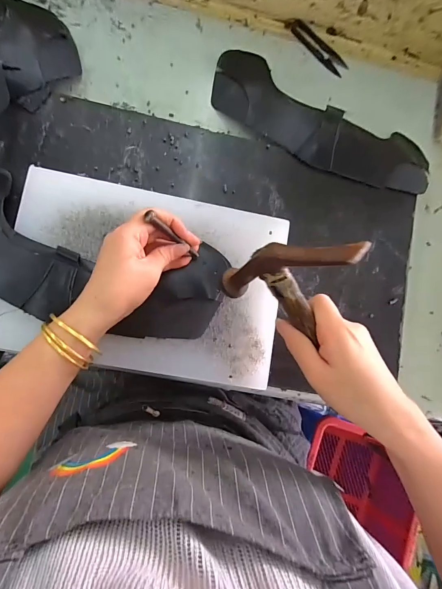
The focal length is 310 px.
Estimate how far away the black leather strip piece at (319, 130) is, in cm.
40.9
